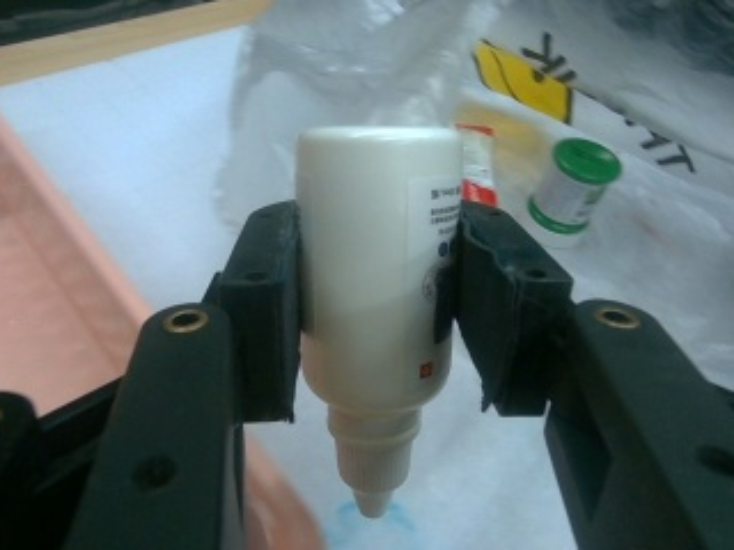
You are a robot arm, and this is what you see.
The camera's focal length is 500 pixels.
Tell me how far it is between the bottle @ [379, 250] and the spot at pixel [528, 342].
2.7 centimeters.

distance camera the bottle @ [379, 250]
8.3 centimeters.

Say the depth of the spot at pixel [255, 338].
7.5 centimeters.

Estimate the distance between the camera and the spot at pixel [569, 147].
28.9 centimeters.

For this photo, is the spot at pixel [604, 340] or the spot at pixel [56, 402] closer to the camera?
The spot at pixel [604, 340].

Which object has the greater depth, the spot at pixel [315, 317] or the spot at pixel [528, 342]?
The spot at pixel [315, 317].

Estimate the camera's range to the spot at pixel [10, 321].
22.1 centimeters.

